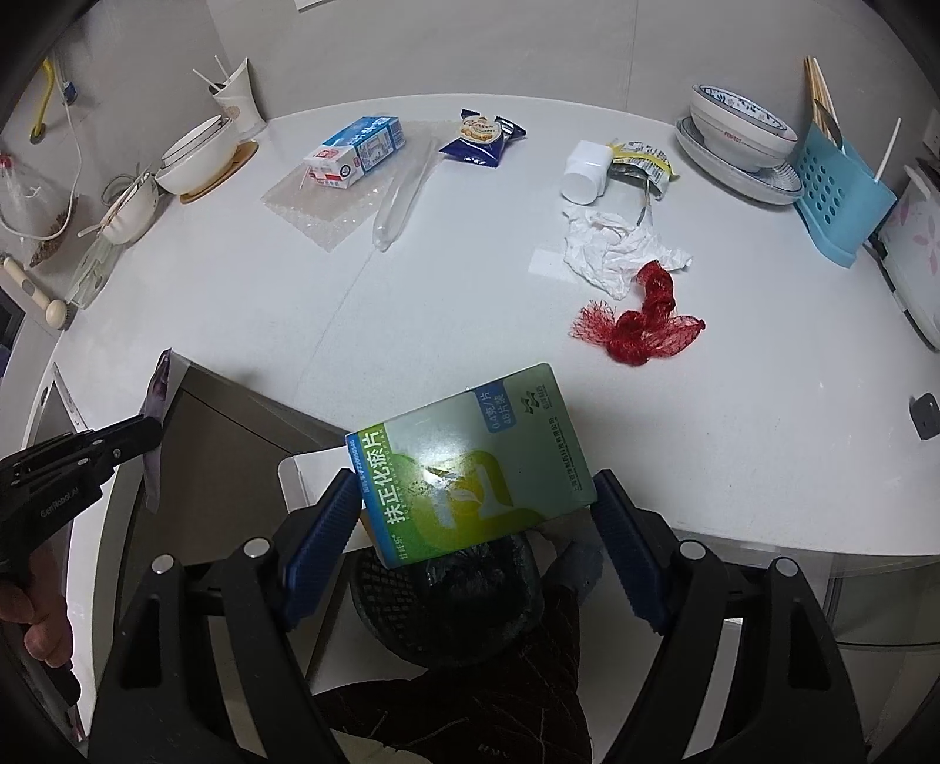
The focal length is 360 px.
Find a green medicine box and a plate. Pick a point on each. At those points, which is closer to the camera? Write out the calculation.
Green medicine box: pixel (470, 459), depth ~ 11.2 cm
Plate: pixel (718, 164), depth ~ 28.4 cm
Compare the depths: 11.2 < 28.4
Answer: green medicine box
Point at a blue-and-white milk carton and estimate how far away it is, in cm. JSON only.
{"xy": [356, 153], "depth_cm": 32.5}
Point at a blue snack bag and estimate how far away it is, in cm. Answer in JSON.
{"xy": [479, 138], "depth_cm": 33.8}
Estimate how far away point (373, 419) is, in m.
0.230
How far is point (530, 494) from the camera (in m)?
0.107
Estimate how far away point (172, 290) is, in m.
0.330
